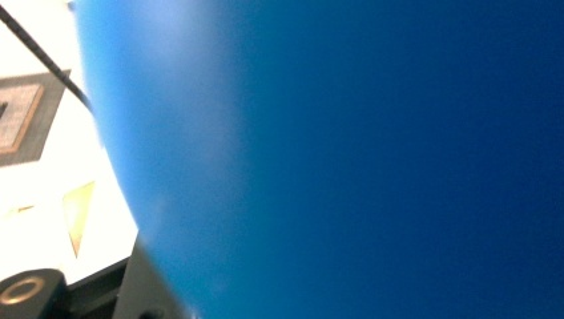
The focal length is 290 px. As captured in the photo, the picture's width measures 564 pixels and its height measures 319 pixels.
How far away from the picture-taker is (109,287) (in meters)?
0.072

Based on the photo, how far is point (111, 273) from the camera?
73mm

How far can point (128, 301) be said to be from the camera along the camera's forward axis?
5.9cm
